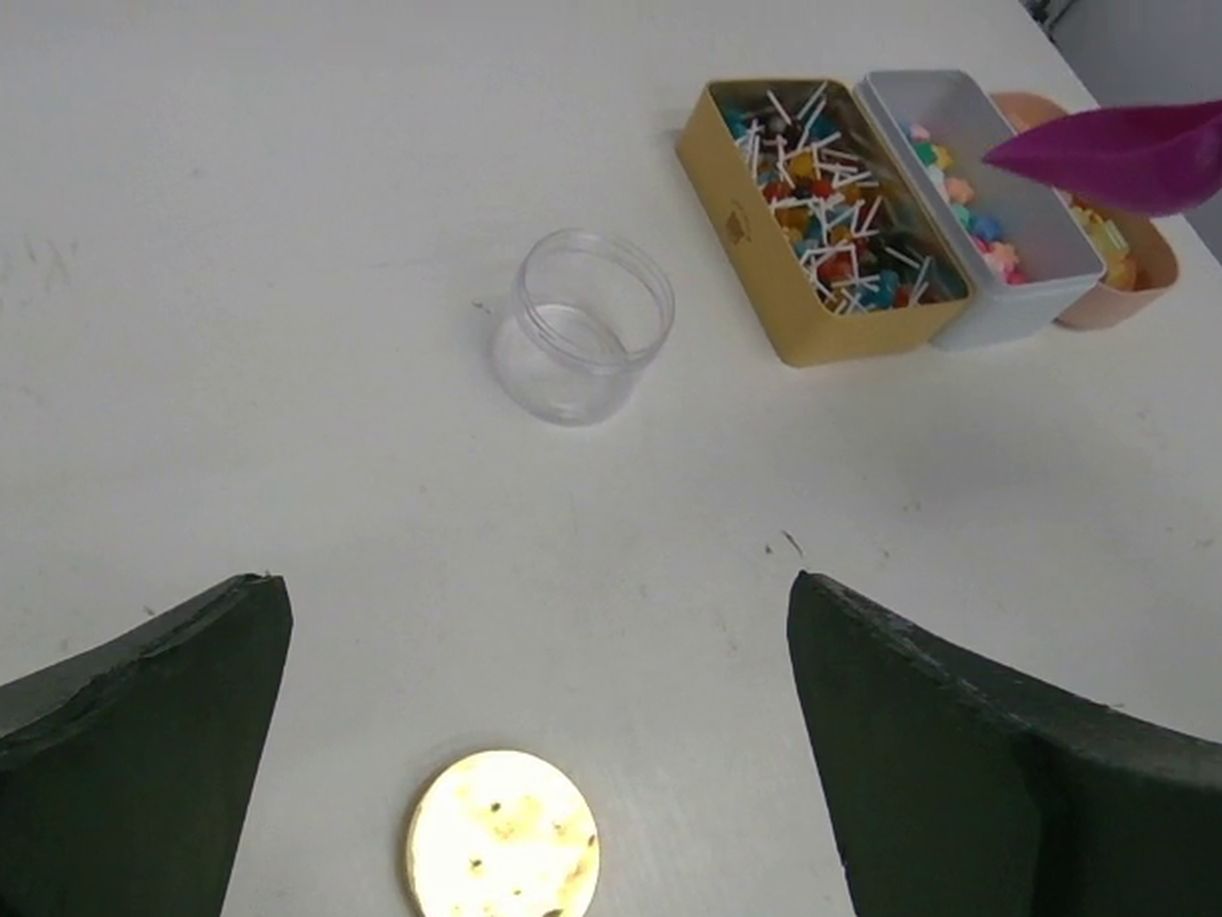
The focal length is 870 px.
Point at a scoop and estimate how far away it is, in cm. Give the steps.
Position in the image: (1145, 158)
Edges: (1179, 104), (1189, 208)
Span in pixels = √((1189 − 1179)² + (208 − 104)²) = 104 px
Real span ≈ 4.7 cm
Depth = focal length × real span / span in pixels = 870 × 4.7 / 104 = 39.3 cm
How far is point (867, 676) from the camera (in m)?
0.112
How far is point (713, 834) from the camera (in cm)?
38.8
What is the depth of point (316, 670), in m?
0.380
